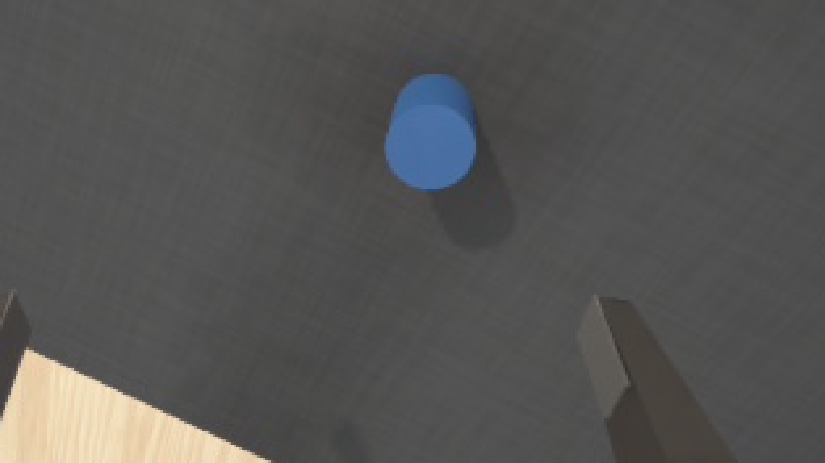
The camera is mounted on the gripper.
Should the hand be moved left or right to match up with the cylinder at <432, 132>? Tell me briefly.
Should be right.
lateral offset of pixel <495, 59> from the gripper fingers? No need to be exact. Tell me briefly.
2 inches to the right, approximately.
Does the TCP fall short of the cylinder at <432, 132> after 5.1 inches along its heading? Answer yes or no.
No.
